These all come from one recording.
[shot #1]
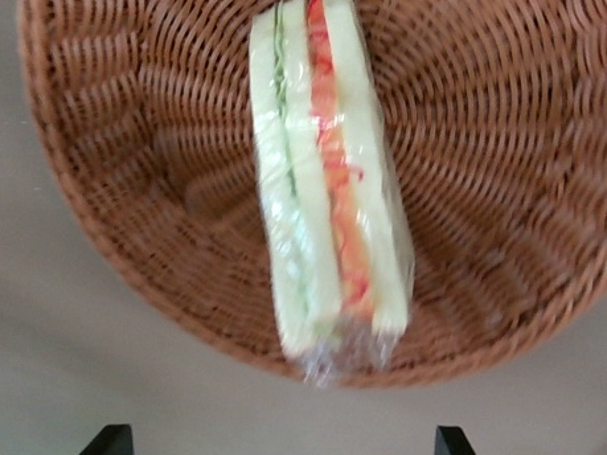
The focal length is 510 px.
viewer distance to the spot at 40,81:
24.7 cm
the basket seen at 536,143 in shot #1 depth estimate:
25.2 cm
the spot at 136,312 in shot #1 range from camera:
37.4 cm
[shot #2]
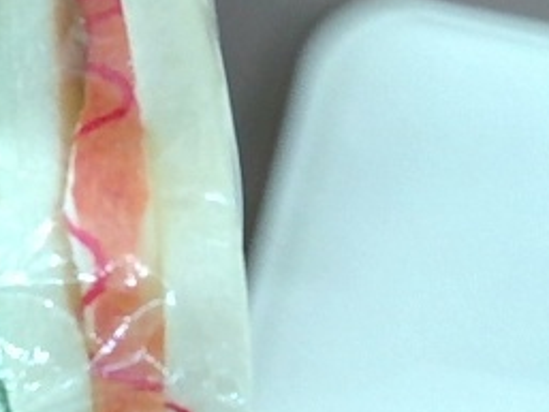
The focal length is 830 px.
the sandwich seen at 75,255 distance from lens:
9.7 cm
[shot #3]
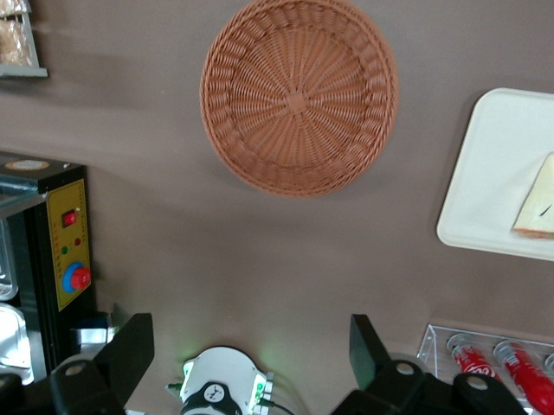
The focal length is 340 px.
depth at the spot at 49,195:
53.8 cm
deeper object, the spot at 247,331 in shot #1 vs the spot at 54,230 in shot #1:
the spot at 54,230 in shot #1
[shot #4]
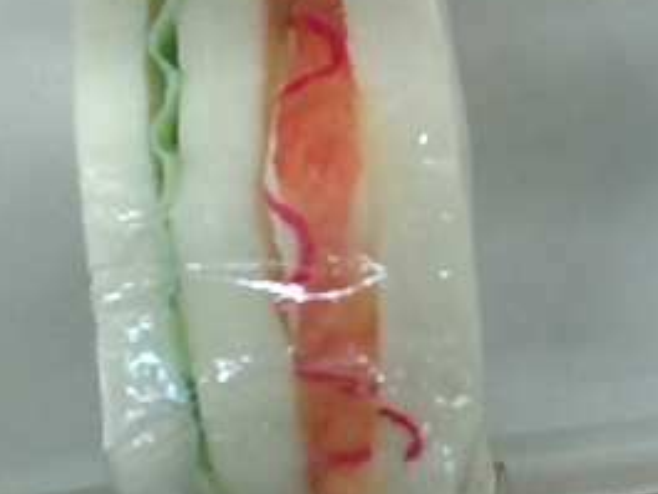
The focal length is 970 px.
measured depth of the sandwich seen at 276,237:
9.8 cm
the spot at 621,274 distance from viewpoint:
24.9 cm
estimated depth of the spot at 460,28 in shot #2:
31.0 cm
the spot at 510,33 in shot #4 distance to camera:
21.8 cm
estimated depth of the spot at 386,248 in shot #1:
19.2 cm
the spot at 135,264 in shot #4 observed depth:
10.2 cm
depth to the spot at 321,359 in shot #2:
35.8 cm
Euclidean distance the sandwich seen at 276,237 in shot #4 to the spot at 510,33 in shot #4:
13.8 cm
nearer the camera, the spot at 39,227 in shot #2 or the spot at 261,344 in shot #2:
the spot at 39,227 in shot #2
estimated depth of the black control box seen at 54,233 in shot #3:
56.2 cm
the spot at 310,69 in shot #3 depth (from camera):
52.0 cm
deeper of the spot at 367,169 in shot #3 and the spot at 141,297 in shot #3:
the spot at 141,297 in shot #3
